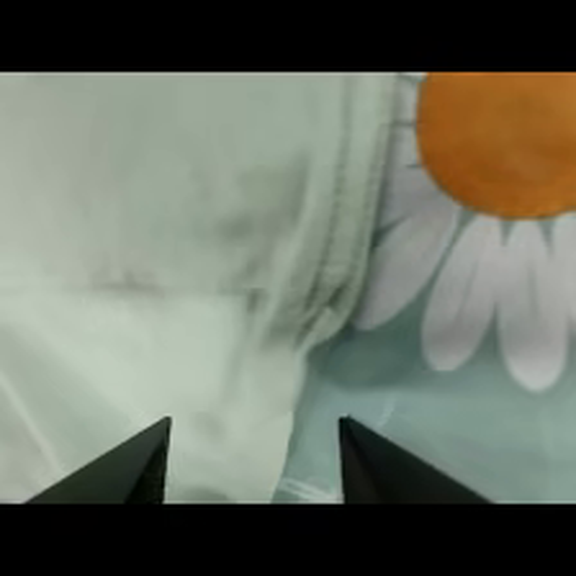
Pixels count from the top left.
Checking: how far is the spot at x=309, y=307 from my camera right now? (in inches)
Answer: The depth is 6.7 in.
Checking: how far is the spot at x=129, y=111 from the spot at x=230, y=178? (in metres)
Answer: Estimated: 0.032 m.
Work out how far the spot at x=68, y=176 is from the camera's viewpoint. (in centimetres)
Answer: Close to 18.3 cm.
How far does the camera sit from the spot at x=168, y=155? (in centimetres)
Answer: Looks like 16.0 cm.
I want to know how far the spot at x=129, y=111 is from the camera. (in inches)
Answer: Roughly 6.2 in.
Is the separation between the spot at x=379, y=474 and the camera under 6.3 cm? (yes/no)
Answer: no
